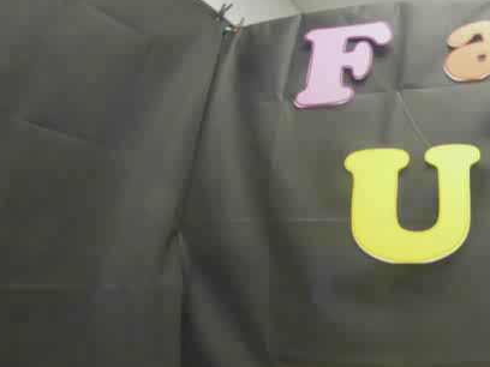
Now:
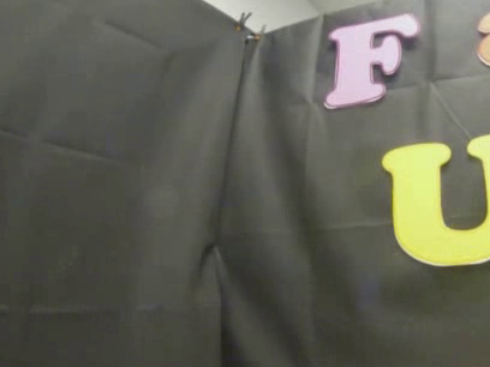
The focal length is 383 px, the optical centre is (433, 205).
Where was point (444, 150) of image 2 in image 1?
[404, 156]
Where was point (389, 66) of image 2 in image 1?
[359, 71]
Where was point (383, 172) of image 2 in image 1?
[345, 172]
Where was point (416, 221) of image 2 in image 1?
[372, 220]
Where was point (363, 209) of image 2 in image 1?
[323, 205]
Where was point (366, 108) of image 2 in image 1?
[334, 110]
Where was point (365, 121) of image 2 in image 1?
[332, 122]
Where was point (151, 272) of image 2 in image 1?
[120, 255]
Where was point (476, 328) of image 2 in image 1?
[420, 321]
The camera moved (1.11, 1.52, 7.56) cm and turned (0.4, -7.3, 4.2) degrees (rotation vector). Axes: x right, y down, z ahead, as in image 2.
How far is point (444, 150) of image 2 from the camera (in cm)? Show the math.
Same point in image 1: (404, 156)
Lens distortion: too large to triangulate
Estimated depth ~ 92.6 cm
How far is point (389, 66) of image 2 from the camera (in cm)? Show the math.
Same point in image 1: (359, 71)
Lens distortion: too large to triangulate
Estimated depth ~ 103.1 cm
